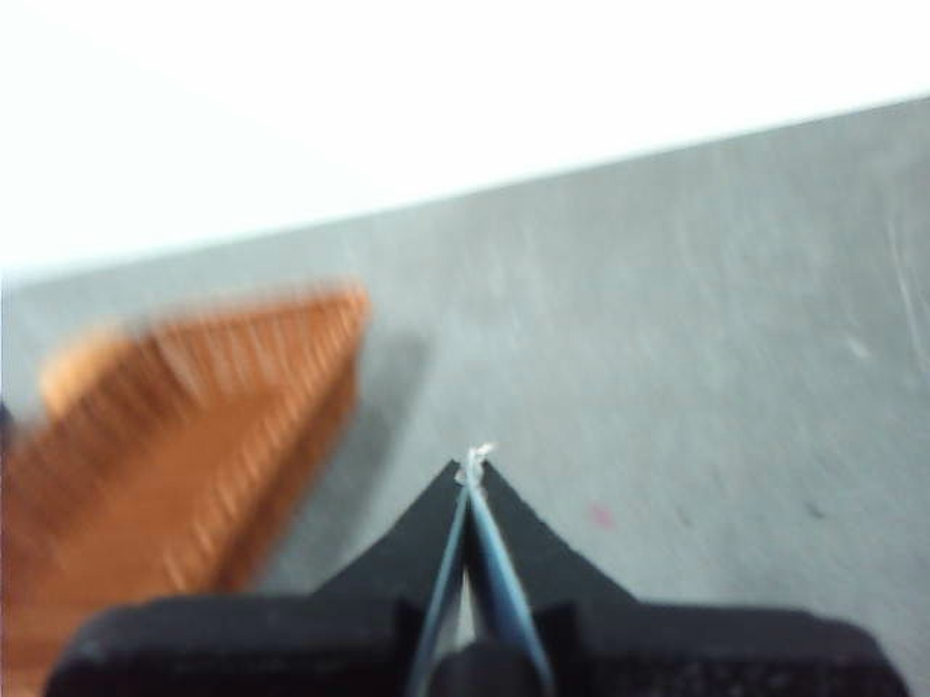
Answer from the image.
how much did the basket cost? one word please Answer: unknown
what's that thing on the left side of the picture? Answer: an orange plastic basket
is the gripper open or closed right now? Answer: looks closed
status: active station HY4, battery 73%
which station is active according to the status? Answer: the active station is HY4.
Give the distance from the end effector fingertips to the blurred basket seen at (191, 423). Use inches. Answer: roughly 15.5 inches
